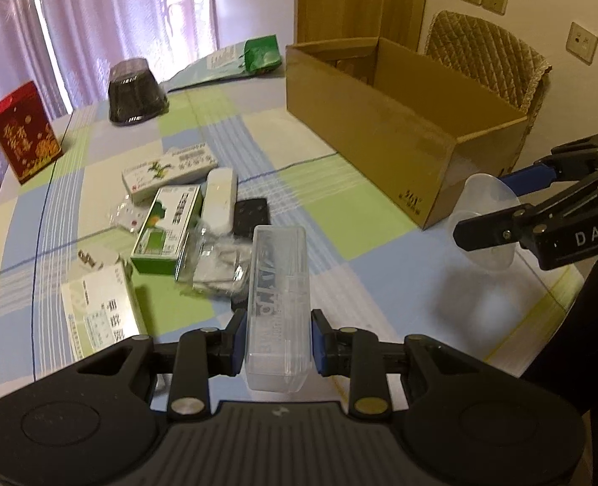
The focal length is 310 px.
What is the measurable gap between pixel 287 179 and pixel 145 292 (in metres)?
0.232

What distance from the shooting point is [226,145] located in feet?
1.511

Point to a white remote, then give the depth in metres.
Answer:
(220,194), 0.373 metres

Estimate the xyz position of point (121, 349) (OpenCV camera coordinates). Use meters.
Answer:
(-0.055, 0.033, 0.082)

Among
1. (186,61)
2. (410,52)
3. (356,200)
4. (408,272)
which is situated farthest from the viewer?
(186,61)

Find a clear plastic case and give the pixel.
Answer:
(279, 300)

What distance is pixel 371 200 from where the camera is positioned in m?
0.395

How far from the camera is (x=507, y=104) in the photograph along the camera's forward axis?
0.352 m

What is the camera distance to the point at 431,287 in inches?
12.38

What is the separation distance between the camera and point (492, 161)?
0.346 meters

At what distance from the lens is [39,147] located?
396mm

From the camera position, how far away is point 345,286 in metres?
0.314

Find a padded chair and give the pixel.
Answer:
(490, 60)

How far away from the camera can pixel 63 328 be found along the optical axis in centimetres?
25.9

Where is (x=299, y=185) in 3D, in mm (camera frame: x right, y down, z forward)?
(1, -75, 407)

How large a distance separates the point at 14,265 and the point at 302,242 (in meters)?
0.418

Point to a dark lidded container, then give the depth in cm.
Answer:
(136,93), 48.2 cm

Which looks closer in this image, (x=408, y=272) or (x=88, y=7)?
(x=408, y=272)

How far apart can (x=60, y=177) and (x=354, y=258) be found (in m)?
0.487

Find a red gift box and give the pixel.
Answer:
(22, 131)

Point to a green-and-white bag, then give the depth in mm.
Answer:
(237, 60), 598 mm

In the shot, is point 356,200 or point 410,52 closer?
point 356,200

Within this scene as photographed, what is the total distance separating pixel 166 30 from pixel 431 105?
131.3 centimetres
